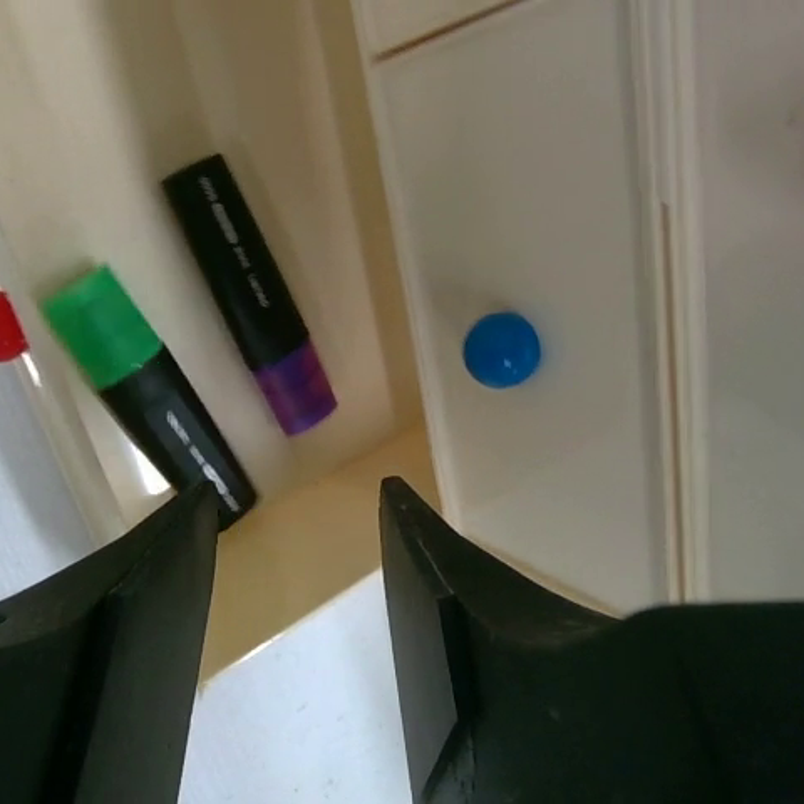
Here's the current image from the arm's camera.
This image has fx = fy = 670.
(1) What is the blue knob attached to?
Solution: The pale drawer-like panel
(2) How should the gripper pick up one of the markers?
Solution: Close the fingers gently across the narrow width of its barrel, near the middle.
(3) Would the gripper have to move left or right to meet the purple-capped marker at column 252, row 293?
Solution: left
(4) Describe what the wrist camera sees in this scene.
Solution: The camera looks down past two dark gripper fingers into a cream-coloured open compartment holding black markers with coloured ends. Beside it is a pale panel with a small round knob, and a white surface shows below.
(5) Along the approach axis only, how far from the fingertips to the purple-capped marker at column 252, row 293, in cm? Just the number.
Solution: 10.2
